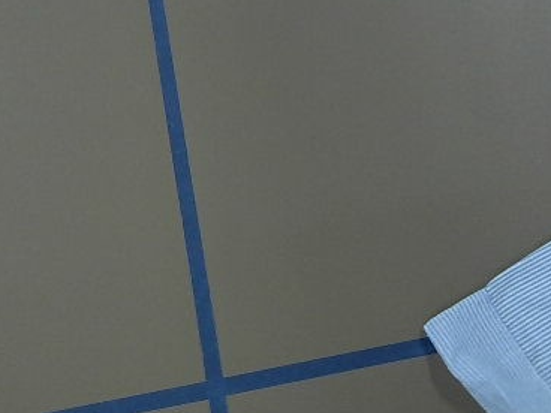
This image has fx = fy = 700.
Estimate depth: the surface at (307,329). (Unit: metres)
0.410 m

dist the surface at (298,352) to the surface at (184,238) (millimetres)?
96 mm

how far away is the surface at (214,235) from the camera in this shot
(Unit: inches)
16.7 in

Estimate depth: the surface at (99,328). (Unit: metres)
0.412 m

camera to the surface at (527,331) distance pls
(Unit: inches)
15.9 in

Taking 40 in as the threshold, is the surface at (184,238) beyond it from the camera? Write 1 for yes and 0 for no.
0

